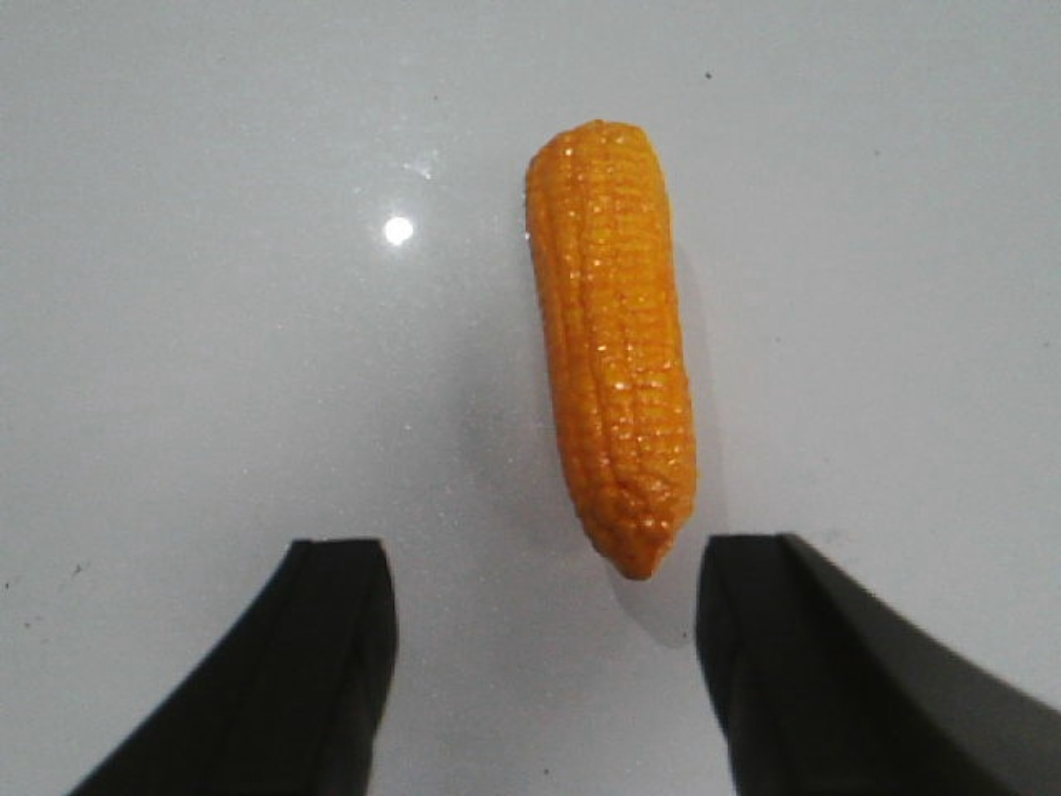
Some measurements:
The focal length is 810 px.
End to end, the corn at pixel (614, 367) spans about 132 millimeters.
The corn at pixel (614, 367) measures 37 millimeters across.
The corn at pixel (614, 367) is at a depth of 215 millimeters.
